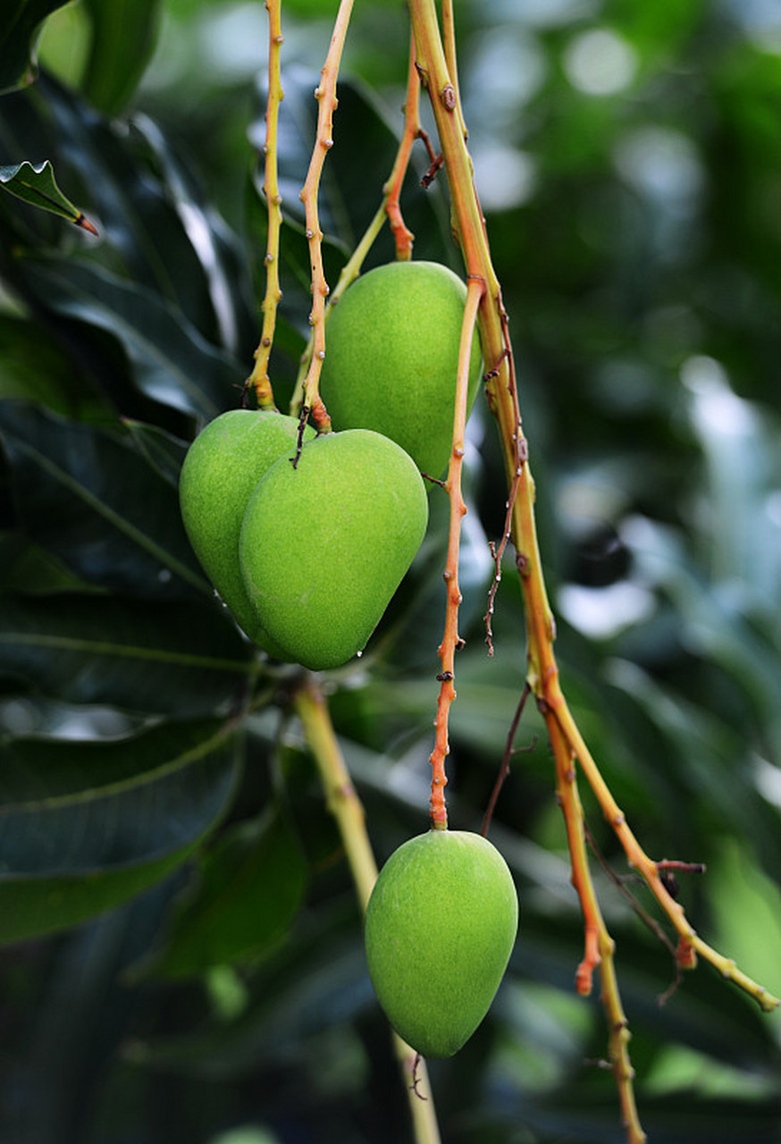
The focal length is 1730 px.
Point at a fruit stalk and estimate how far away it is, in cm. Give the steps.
Pixel: (453, 562)
Edges: (434, 828), (471, 278)
Apparent span = √((471 - 434)² + (828 - 278)²) = 551 px
Physical span ≈ 20.8 cm
Depth = focal length · physical span / apparent span = 1730 · 20.8 / 551 = 65.3 cm
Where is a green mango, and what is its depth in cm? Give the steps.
Pixel: (230, 494)
Edges: (237, 622), (239, 409)
Apparent span = √((239 - 237)² + (622 - 409)²) = 213 px
Physical span ≈ 8.2 cm
Depth = focal length · physical span / apparent span = 1730 · 8.2 / 213 = 66.6 cm
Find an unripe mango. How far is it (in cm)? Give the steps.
Pixel: (331, 543)
Edges: (287, 658), (372, 433)
Apparent span = √((372 - 287)² + (658 - 433)²) = 241 px
Physical span ≈ 8.8 cm
Depth = focal length · physical span / apparent span = 1730 · 8.8 / 241 = 63.2 cm
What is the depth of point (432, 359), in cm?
69.6
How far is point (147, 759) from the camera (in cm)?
94.3
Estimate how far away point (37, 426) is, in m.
0.893
